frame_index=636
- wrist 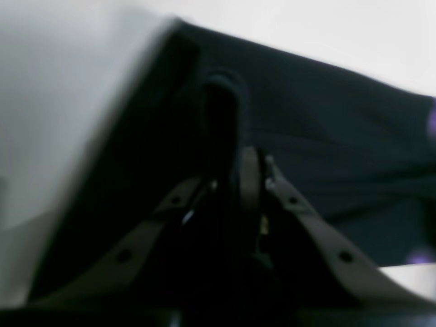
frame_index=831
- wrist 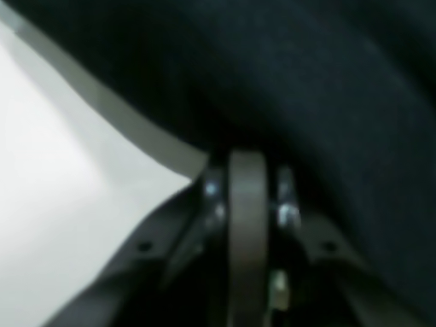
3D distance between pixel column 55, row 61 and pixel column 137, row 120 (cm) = 2.9
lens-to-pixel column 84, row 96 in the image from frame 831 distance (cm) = 13.9
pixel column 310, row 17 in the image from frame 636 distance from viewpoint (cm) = 18.4
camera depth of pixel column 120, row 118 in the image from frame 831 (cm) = 13.9
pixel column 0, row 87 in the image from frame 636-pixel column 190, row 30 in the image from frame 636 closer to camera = pixel column 0, row 87 in the image from frame 636
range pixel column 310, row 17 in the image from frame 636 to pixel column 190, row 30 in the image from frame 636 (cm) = 9.5
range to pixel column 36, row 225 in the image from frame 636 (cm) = 14.8
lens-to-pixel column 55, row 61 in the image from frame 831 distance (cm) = 13.9
